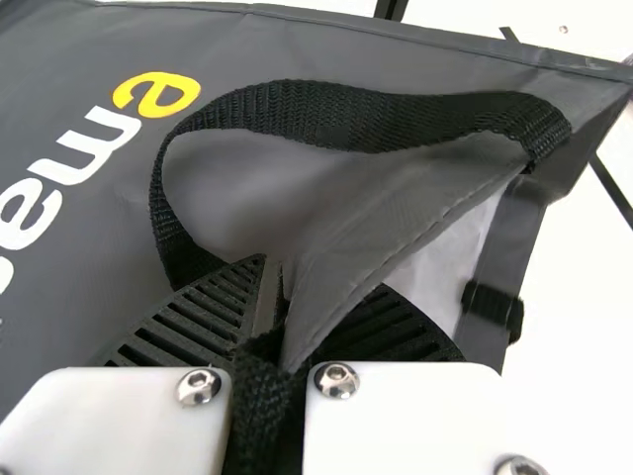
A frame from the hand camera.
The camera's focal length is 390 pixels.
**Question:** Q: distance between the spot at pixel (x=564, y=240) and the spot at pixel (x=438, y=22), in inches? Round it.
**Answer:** Straight line: 12 inches.

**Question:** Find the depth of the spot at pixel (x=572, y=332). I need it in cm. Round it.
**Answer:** Depth: 36 centimeters.

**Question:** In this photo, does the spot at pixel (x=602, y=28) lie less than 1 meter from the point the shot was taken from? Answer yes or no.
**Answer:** yes

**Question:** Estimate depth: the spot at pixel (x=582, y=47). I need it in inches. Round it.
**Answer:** About 21 inches from the camera.

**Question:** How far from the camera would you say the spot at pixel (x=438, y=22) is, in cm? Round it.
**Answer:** Looks like 48 centimeters.

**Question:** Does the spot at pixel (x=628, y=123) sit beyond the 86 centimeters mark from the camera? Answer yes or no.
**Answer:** no

